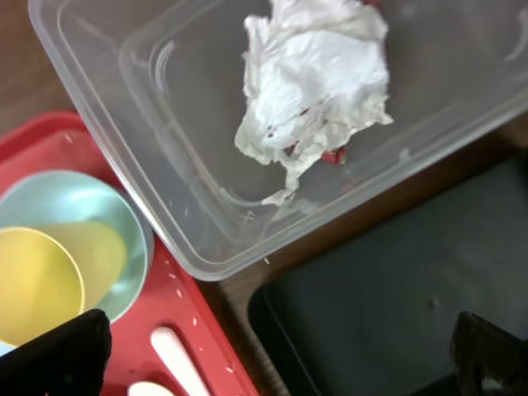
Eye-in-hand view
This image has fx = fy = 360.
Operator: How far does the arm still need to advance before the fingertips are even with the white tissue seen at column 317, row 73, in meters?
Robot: Roughly 0.179 m
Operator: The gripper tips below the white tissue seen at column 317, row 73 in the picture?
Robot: Yes
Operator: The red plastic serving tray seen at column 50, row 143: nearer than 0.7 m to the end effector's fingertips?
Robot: Yes
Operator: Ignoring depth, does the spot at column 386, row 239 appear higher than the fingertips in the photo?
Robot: Yes
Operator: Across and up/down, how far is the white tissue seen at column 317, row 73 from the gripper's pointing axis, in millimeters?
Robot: Right by 23 mm / up by 48 mm
